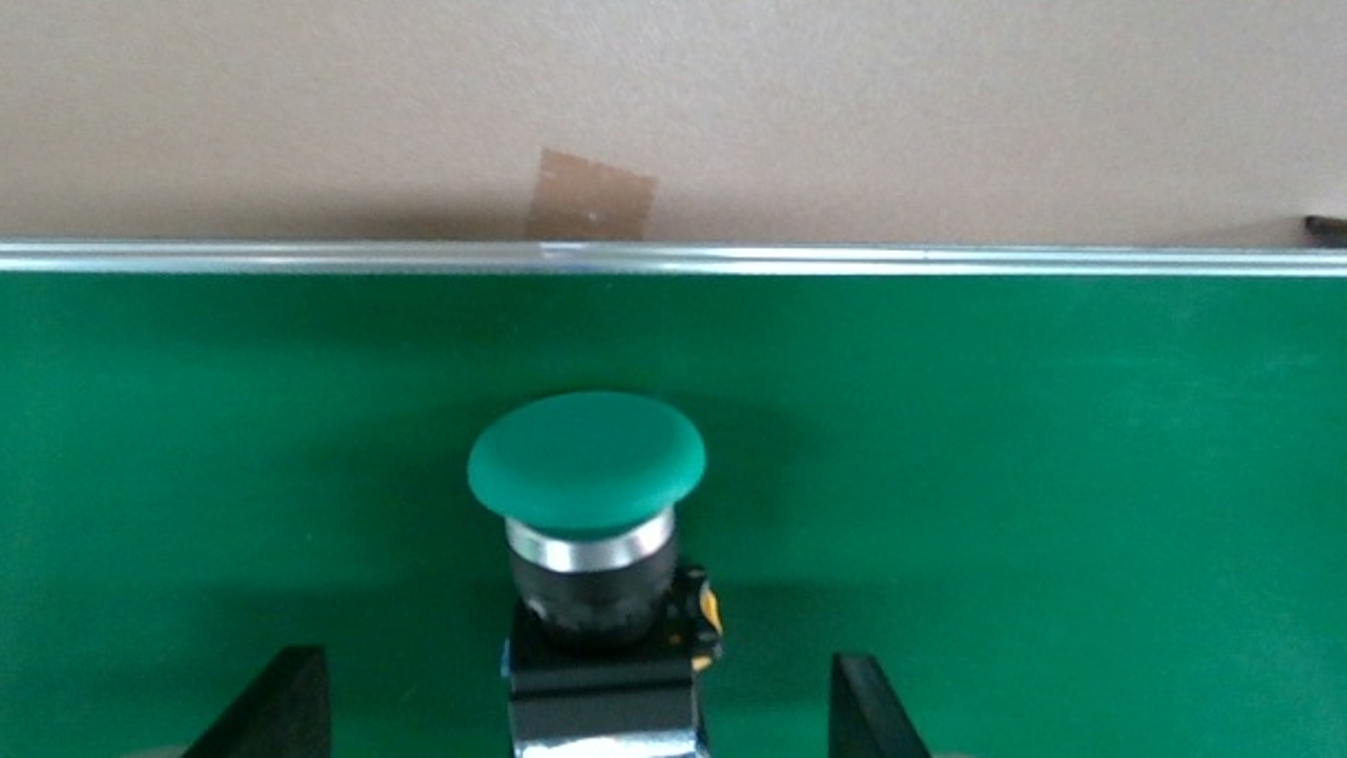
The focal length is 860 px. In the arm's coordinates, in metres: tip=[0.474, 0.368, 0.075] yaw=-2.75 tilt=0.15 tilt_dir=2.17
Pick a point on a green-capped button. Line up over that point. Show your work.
Green-capped button: pixel (585, 584)
Going straight down, the gripper lands at: (587, 675)
Offset right in the picture ≈ 0.001 m
Offset up in the picture ≈ 0.028 m
Picture right, in the arm's axes = (cos(yaw), sin(yaw)) = (cos(-2.75), sin(-2.75)) = (-0.924, -0.382)
Picture up, in the arm's axes = (-sin(yaw), cos(yaw)) = (0.382, -0.924)
Move = offset right × picture right + offset up × picture up = 0.001 × (-0.924, -0.382) + 0.028 × (0.382, -0.924) = (0.010, -0.026) m
Goal = tip + move = (0.474, 0.368) + (0.010, -0.026) = (0.484, 0.342) m
Distance to move = √(0.010² + (-0.026)²) = 0.028 m
Already lined up (within 0.02 m)? 0.028 ≥ 0.02, so no
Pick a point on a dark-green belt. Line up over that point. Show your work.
Dark-green belt: pixel (1080, 493)
Going straight down, the gripper lands at: (587, 675)
Offset right in the picture ≈ 0.098 m
Offset up in the picture ≈ 0.031 m
Picture right, in the arm's axes = (cos(yaw), sin(yaw)) = (cos(-2.75), sin(-2.75)) = (-0.924, -0.382)
Picture up, in the arm's axes = (-sin(yaw), cos(yaw)) = (0.382, -0.924)
Move = offset right × picture right + offset up × picture up = 0.098 × (-0.924, -0.382) + 0.031 × (0.382, -0.924) = (-0.079, -0.066) m
Goal = tip + move = (0.474, 0.368) + (-0.079, -0.066) = (0.395, 0.302) m
Distance to move = √((-0.079)² + (-0.066)²) = 0.103 m
Already lined up (within 0.02 m)? 0.103 ≥ 0.02, so no
